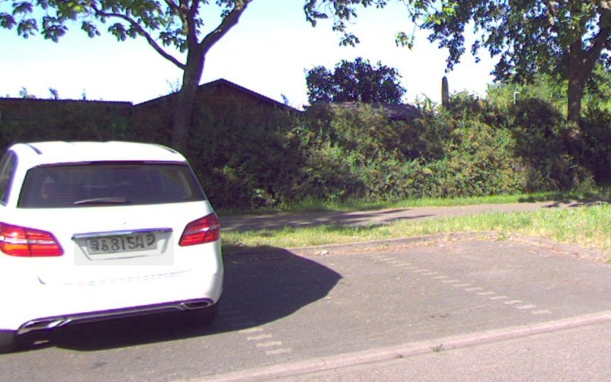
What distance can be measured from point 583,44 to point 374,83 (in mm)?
8262

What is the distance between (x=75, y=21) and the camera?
19.0 m

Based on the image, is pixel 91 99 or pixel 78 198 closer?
pixel 78 198

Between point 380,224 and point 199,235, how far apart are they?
596 centimetres

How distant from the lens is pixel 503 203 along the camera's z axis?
15.2 meters

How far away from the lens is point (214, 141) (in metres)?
15.5

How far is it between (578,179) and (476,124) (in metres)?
3.57

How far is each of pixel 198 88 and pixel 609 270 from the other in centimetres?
1212

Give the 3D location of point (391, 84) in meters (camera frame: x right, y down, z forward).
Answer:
(3.44, -4.04, 27.12)

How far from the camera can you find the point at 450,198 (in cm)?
1601

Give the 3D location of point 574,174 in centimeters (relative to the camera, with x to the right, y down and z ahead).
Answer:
(804, -43, 1994)

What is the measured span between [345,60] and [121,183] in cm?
2213

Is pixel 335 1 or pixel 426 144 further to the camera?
pixel 335 1

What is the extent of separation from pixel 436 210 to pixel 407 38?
508cm

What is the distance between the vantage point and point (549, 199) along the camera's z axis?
53.0ft

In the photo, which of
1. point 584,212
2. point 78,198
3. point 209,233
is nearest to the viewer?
point 78,198

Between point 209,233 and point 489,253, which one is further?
point 489,253

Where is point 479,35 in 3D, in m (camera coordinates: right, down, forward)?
(5.31, -4.53, 20.46)

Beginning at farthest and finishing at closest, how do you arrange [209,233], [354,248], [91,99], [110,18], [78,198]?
[110,18]
[91,99]
[354,248]
[209,233]
[78,198]

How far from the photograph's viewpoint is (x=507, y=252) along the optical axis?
9415 millimetres

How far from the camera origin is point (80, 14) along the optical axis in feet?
63.5

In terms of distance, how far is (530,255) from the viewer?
9.15 m

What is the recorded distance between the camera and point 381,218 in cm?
1247
